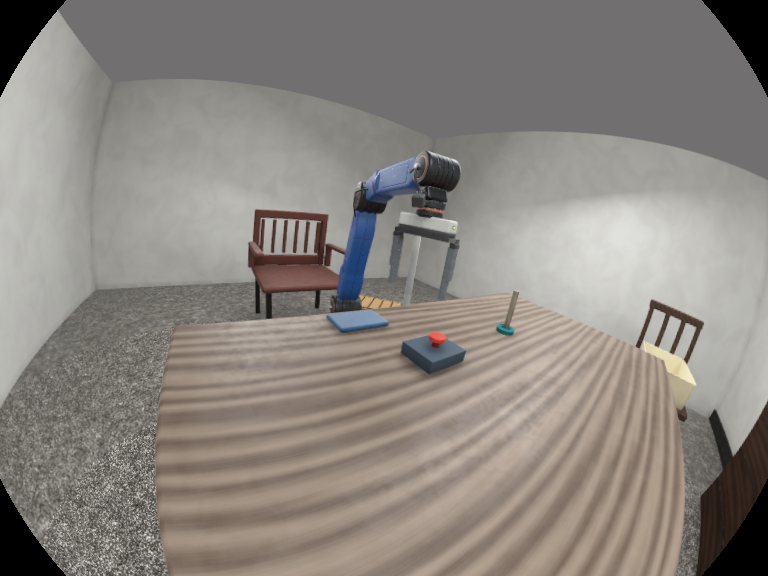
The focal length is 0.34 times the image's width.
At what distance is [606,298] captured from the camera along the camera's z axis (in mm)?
2190

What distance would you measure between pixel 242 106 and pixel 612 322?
5.177 meters

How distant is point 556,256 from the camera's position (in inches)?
106.59

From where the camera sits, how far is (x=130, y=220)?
6.527ft

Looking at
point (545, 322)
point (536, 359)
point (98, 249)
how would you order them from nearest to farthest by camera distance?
point (536, 359)
point (545, 322)
point (98, 249)

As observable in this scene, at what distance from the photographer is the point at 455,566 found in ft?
0.525

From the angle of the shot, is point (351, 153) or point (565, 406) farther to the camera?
point (351, 153)

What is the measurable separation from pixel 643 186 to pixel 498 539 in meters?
3.415

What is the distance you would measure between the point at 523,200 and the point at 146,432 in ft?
14.016

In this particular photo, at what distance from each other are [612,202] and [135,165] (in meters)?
5.623

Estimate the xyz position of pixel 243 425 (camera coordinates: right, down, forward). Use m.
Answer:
(-0.223, 0.218, 0.328)

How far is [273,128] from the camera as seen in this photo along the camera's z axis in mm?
2718

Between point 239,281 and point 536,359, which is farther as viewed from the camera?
point 239,281

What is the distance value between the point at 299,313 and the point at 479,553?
258.3 cm

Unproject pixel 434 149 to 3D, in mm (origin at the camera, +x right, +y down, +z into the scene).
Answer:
(928, -2545, 4222)

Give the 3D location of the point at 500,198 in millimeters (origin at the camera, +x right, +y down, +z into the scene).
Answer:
(1670, -1283, 3297)

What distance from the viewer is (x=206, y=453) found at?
253mm

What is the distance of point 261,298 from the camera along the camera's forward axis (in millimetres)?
2759

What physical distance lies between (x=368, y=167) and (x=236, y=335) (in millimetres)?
3708

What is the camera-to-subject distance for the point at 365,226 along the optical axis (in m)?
1.018

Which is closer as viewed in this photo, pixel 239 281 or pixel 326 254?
pixel 326 254

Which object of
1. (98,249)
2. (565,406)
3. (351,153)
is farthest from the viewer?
(351,153)

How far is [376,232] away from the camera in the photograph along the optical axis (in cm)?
418.1
